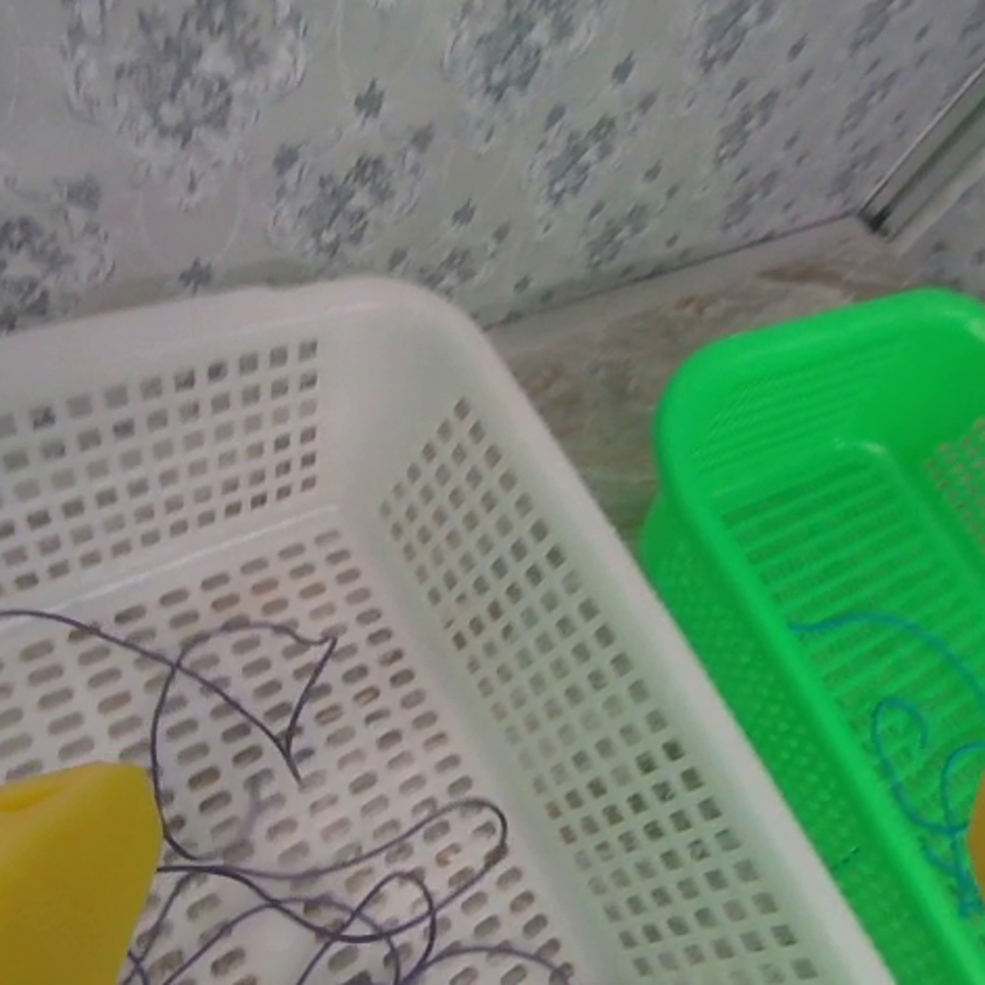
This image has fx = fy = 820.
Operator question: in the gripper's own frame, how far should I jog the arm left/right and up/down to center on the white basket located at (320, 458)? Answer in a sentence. The alignment correction needed for the white basket located at (320, 458) in the gripper frame is 0.095 metres to the left and 0.052 metres down.
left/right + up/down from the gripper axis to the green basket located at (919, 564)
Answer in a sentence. Go 0.201 metres to the right and 0.156 metres down.
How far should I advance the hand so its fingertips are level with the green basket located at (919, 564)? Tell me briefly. 0.330 metres or so.
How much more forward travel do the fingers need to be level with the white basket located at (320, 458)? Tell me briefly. Around 0.230 metres to go.
